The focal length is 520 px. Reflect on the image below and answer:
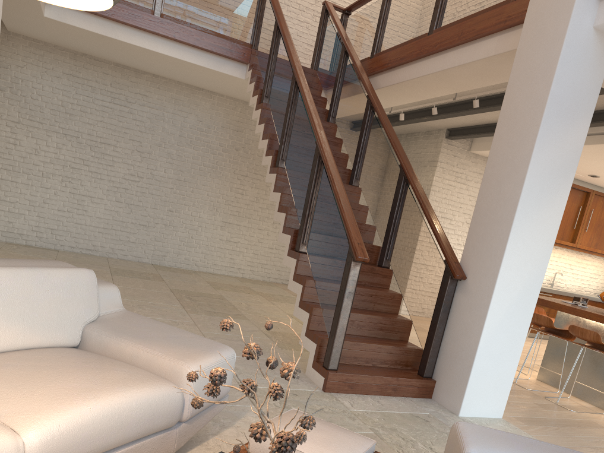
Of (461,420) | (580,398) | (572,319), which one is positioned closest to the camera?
(461,420)

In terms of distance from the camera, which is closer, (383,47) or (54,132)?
(383,47)

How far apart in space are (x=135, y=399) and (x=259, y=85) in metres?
5.55

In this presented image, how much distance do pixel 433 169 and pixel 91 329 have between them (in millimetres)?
7020

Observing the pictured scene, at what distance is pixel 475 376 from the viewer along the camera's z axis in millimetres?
3795

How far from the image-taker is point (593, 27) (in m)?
3.82

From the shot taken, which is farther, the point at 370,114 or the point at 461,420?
the point at 370,114

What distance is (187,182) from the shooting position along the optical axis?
8676mm

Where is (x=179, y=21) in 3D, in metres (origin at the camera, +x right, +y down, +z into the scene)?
(-1.53, -2.51, 7.03)

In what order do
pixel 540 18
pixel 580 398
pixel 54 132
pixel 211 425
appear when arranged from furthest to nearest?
pixel 54 132 → pixel 580 398 → pixel 540 18 → pixel 211 425

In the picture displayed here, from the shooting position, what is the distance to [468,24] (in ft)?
16.5

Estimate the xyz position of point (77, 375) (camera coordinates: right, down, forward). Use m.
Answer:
(-0.89, 0.59, 1.98)

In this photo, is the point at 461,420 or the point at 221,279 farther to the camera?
the point at 221,279

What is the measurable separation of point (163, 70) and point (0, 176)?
2.78m

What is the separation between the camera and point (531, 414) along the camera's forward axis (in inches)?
167

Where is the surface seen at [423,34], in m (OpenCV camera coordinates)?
(1.27, -1.97, 5.89)

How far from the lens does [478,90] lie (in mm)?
6338

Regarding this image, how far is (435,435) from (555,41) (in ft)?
9.20

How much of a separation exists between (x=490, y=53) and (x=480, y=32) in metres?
0.22

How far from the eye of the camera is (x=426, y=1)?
19.5ft

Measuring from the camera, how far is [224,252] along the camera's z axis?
29.5 feet

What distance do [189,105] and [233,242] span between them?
7.38ft

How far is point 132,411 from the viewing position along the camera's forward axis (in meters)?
1.92
